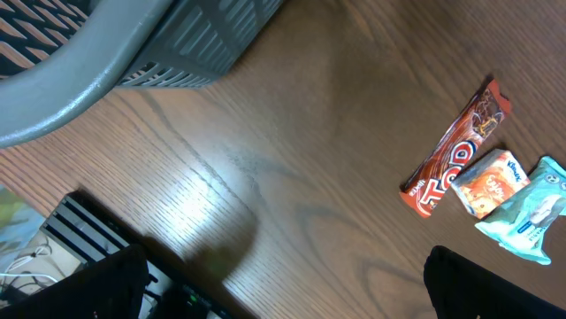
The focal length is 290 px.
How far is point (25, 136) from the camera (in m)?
0.118
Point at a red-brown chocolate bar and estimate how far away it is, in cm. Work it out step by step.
Position in the image: (486, 111)
Opposite edges: (411, 207), (499, 93)
Apparent size = sqrt((499 - 411)^2 + (207 - 93)^2) = 144 px
Actual size ≈ 17.1 cm
Depth = focal length * actual size / apparent size = 290 * 17.1 / 144 = 34.4 cm
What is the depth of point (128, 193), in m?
0.371
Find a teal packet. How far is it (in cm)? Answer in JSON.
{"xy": [517, 222], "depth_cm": 33.6}
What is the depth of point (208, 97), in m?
0.356
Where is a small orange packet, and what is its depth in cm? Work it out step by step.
Position in the image: (486, 185)
Opposite edges: (463, 202), (517, 162)
Apparent size = sqrt((517 - 463)^2 + (202 - 162)^2) = 67 px
Actual size ≈ 7.6 cm
Depth = focal length * actual size / apparent size = 290 * 7.6 / 67 = 32.9 cm
